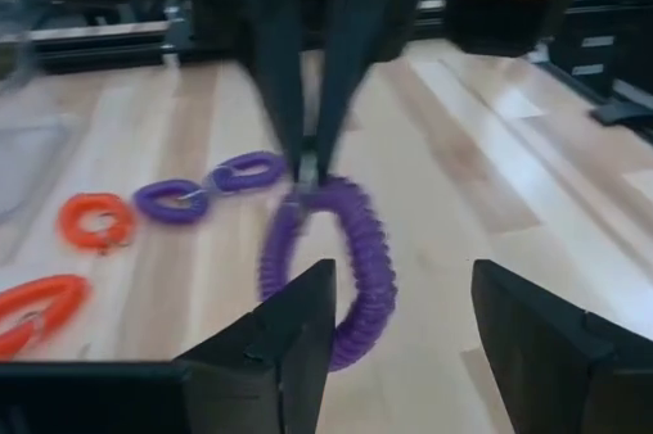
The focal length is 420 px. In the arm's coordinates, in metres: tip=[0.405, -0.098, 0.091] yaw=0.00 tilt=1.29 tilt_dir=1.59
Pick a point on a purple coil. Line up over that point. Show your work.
Purple coil: at (179, 189)
Where the gripper would land: below the image
Gap right in the image ~ -0.156 m
Gap up in the image ~ 0.176 m
Image right, in the arm's axes = (cos(yaw), sin(yaw)) = (cos(0.00), sin(0.00)) = (1.000, 0.000)
Image up, in the arm's axes = (-sin(yaw), cos(yaw)) = (0.000, 1.000)
Move = gap right * image right + gap up * image up = -0.156 * (1.000, 0.000) + 0.176 * (0.000, 1.000) = (-0.156, 0.176) m
Target = tip + move = (0.405, -0.098) + (-0.156, 0.176) = (0.249, 0.078) m
Length of the move = sqrt((-0.156)**2 + 0.176**2) = 0.235 m
Lined up to begin with (within 0.02 m)? 0.235 >= 0.02, so no
